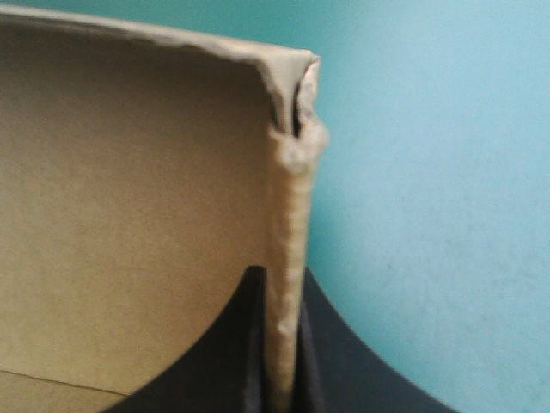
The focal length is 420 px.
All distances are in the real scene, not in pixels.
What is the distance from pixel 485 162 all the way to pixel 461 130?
22 millimetres

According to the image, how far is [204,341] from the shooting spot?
0.267 ft

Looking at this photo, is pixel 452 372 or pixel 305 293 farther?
pixel 452 372

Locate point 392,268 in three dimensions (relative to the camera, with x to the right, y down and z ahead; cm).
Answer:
(6.3, 4.4, 22.6)

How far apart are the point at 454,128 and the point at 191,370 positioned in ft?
0.723

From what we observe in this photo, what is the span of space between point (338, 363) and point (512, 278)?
0.178 meters

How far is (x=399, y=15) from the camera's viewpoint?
0.279 metres

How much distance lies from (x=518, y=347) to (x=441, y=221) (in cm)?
6.9

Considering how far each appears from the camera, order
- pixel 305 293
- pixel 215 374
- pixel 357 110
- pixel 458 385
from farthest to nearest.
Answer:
1. pixel 357 110
2. pixel 458 385
3. pixel 305 293
4. pixel 215 374

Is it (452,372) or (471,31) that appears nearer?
(452,372)

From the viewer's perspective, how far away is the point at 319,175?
0.250m

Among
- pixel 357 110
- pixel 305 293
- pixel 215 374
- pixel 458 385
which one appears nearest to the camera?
pixel 215 374

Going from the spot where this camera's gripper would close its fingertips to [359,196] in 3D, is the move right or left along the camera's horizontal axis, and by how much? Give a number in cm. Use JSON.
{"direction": "right", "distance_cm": 4.7}

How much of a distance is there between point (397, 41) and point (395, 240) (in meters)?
0.129

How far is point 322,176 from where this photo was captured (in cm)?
25.0

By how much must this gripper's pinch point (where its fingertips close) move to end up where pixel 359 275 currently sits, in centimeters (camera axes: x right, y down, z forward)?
(4.4, 1.6, 10.5)

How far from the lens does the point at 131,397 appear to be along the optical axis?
2.44 inches

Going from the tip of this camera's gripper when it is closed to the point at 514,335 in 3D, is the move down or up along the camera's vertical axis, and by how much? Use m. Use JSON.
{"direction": "down", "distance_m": 0.040}

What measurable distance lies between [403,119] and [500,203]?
70mm

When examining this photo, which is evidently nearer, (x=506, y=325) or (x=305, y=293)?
(x=305, y=293)

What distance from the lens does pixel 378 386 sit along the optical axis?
6.7 cm

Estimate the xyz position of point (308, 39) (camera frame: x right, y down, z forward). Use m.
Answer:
(0.023, -0.098, 0.284)

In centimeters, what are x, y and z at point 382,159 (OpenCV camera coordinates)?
(6.3, -1.6, 24.7)

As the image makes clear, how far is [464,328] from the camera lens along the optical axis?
0.211m

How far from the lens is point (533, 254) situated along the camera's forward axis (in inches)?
8.54

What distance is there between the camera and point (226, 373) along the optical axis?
2.74 inches

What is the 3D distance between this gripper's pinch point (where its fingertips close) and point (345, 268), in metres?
0.114
